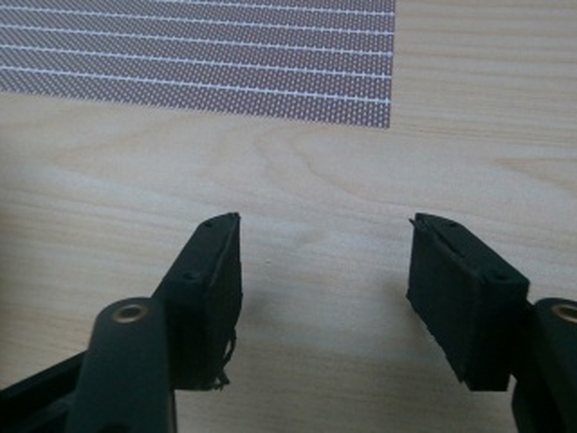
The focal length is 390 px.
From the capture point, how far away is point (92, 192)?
134mm

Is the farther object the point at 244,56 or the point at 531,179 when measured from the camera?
the point at 244,56

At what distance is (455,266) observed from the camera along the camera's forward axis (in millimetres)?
73

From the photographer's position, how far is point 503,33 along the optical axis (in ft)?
0.522

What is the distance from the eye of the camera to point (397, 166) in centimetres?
13.1

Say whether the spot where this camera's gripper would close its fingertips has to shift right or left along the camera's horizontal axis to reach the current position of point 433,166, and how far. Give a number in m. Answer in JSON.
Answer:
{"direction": "right", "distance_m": 0.038}

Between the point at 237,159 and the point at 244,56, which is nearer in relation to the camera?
the point at 237,159

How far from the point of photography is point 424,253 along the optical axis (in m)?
0.085

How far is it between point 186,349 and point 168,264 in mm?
54

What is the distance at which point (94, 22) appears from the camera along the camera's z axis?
0.578 ft

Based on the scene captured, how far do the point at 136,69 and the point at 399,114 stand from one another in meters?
0.107

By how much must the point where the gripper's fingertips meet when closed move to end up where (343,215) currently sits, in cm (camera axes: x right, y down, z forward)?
(0.7, -0.7, 1.2)

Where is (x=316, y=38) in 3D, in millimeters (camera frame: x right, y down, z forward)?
(12, -74, 163)

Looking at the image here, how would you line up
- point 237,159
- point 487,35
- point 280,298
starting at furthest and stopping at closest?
point 487,35, point 237,159, point 280,298

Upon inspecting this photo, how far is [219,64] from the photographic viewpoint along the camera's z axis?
159 mm

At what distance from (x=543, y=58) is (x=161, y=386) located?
17.5 centimetres

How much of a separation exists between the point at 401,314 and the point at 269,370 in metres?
0.039

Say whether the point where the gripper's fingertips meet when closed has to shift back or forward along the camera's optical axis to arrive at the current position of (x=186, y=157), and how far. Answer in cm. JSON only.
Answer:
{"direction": "forward", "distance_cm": 2.6}

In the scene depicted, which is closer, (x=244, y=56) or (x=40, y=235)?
(x=40, y=235)

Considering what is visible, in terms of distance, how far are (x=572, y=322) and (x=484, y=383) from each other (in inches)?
0.76

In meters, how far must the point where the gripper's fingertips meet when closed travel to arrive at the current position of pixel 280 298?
0.021

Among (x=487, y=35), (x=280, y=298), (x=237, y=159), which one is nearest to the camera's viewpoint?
(x=280, y=298)

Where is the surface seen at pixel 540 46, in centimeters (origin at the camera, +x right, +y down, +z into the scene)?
(10.1, -6.8, 15.4)

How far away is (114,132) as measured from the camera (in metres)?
0.145

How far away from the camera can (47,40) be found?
0.172m

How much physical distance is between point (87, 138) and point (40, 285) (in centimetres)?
5.6

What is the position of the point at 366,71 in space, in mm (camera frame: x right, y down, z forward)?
(31, -57, 153)
